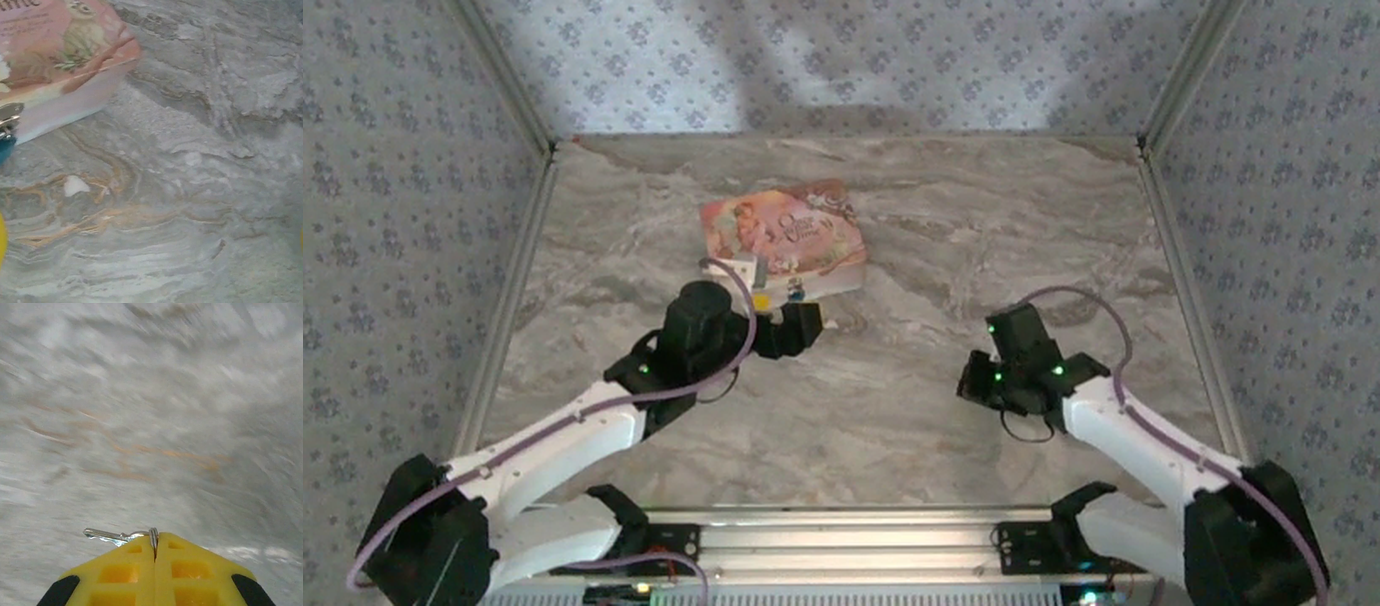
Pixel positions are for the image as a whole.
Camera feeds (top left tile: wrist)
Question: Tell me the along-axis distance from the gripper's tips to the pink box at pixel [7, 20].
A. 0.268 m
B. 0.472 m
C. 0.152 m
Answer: C

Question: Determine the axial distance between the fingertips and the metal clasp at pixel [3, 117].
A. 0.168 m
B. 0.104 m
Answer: B

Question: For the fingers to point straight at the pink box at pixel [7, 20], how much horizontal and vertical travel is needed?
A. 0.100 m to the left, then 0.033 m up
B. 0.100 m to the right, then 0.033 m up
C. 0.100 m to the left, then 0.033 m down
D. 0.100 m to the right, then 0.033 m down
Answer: A

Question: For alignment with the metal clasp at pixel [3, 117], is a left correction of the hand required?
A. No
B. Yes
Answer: B

